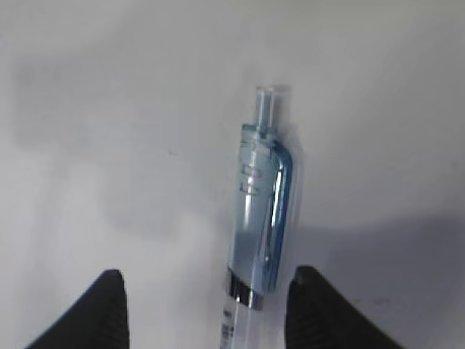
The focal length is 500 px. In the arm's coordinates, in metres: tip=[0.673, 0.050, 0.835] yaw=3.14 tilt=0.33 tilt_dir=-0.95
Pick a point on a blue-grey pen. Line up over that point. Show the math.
Blue-grey pen: pixel (264, 168)
Going straight down, the gripper lands at: (222, 243)
Offset right in the picture ≈ 0.013 m
Offset up in the picture ≈ 0.024 m
Picture right, in the arm's axes = (cos(yaw), sin(yaw)) = (cos(3.14), sin(3.14)) = (-1.000, 0.002)
Picture up, in the arm's axes = (-sin(yaw), cos(yaw)) = (-0.002, -1.000)
Move = offset right × picture right + offset up × picture up = 0.013 × (-1.000, 0.002) + 0.024 × (-0.002, -1.000) = (-0.013, -0.024) m
New position = tip + move = (0.673, 0.050) + (-0.013, -0.024) = (0.660, 0.026) m
Length of the move = √((-0.013)² + (-0.024)²) = 0.027 m
Lined up before moving (within 0.02 m)? 0.027 ≥ 0.02, so no
